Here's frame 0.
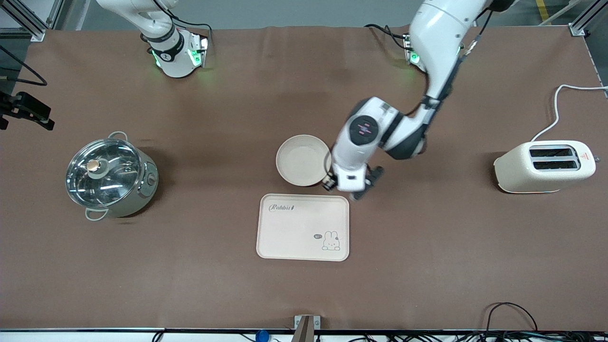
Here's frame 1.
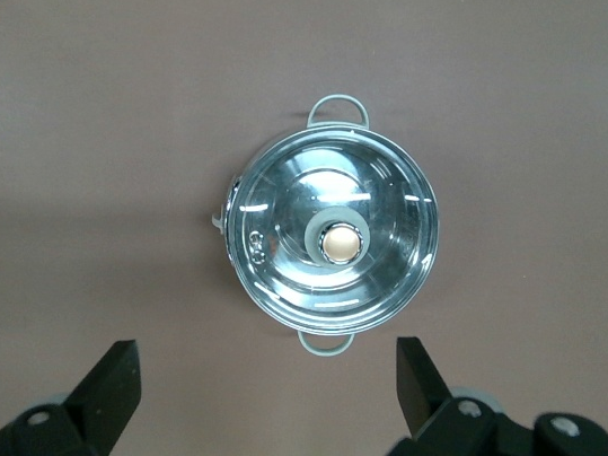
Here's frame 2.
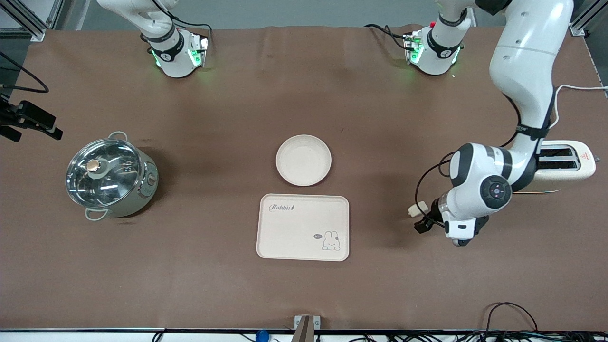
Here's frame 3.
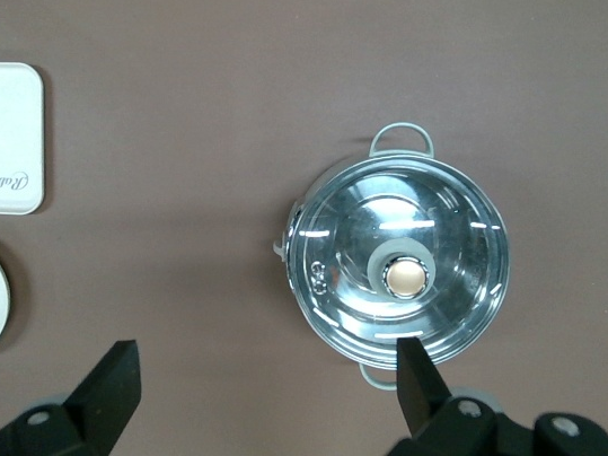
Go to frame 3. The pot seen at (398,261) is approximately 24.1 centimeters in width.
